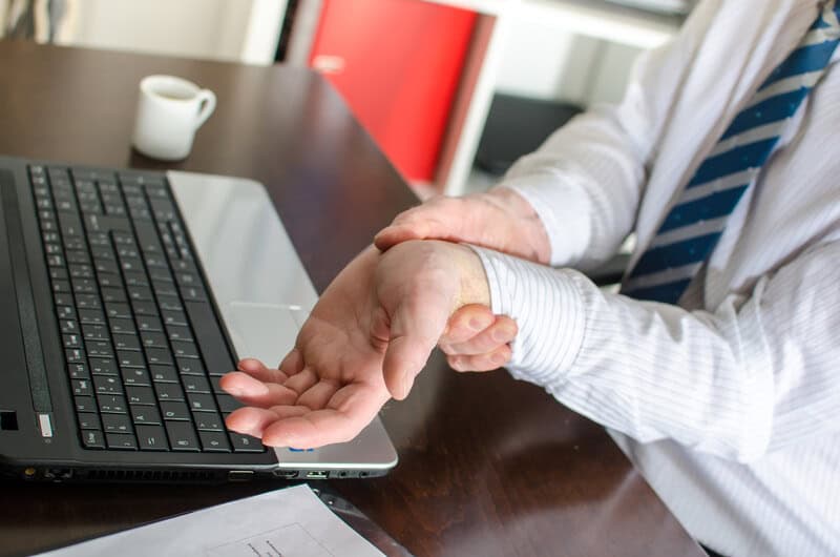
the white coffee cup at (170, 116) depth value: 117.0 centimetres
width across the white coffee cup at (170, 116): 5.3 centimetres
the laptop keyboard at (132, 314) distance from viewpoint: 91.6 centimetres
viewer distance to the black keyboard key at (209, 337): 92.1 centimetres
